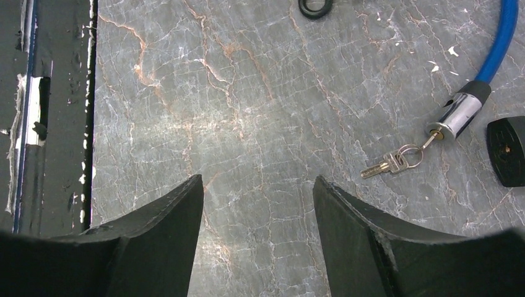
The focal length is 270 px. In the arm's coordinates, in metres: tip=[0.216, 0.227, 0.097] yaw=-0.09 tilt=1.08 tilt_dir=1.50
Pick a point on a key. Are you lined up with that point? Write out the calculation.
Key: at (394, 164)
Going straight down, the gripper lands at: (261, 187)
Error right in the picture ≈ 0.117 m
Error up in the picture ≈ 0.020 m
Picture right, in the arm's axes = (cos(yaw), sin(yaw)) = (cos(-0.09), sin(-0.09)) = (0.996, -0.090)
Picture up, in the arm's axes = (-sin(yaw), cos(yaw)) = (0.090, 0.996)
Move = error right × picture right + error up × picture up = 0.117 × (0.996, -0.090) + 0.020 × (0.090, 0.996) = (0.118, 0.009) m
Goal = tip + move = (0.216, 0.227) + (0.118, 0.009) = (0.334, 0.236) m
Length of the move = √(0.118² + 0.009²) = 0.118 m
Lined up (within 0.02 m)? 0.118 ≥ 0.02, so no
